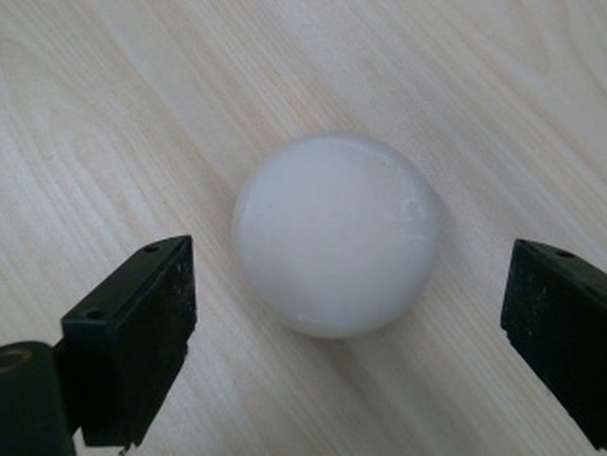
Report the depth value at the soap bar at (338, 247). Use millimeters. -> 121 millimeters
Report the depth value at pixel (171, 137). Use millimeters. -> 163 millimeters
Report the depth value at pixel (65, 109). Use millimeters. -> 164 millimeters
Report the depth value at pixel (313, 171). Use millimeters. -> 123 millimeters
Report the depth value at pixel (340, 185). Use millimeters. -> 123 millimeters
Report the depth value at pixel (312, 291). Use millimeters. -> 123 millimeters
